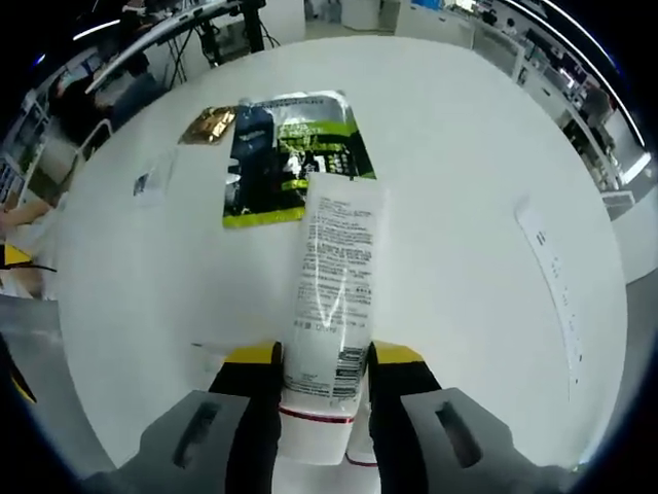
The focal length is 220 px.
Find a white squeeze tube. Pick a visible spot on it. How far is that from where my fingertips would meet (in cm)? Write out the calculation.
Where the fingertips would meet: at (344, 337), depth: about 12.8 cm
White squeeze tube: at (327, 339), depth: about 10.3 cm
Forward = object depth - fingertip depth = 10.3 - 12.8 = -2.5 cm
Right of the fingertips: about -1.0 cm
Down from the fingertips: about -1.0 cm
Total distance = sqrt(forward^2 + right^2 + down^2) = sqrt((-2.5)^2 + (-1.0)^2 + (-1.0)^2) = 2.9 cm
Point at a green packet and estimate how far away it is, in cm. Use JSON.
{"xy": [291, 136], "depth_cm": 17.3}
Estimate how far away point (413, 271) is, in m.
0.139
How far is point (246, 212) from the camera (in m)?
0.151
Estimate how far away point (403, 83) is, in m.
0.218
